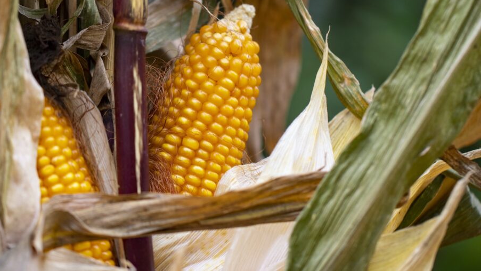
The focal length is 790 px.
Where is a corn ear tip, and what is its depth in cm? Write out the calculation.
Location: (240, 15)
Opposite edges: (220, 21), (255, 11)
Size in the image = √((255 − 220)² + (21 − 11)²) = 36 px
Actual size ≈ 3.0 cm
Distance from the camera = focal length × actual size ÷ size in the image = 790 × 3.0 ÷ 36 = 65.8 cm
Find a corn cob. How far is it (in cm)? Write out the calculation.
Location: (208, 104)
Opposite edges: (182, 193), (237, 7)
Size in the image = √((237 − 182)² + (193 − 7)²) = 194 px
Actual size ≈ 14.6 cm
Distance from the camera = focal length × actual size ÷ size in the image = 790 × 14.6 ÷ 194 = 59.5 cm
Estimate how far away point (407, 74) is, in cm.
49.8
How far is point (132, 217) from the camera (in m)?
0.481
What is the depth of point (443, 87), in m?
0.496
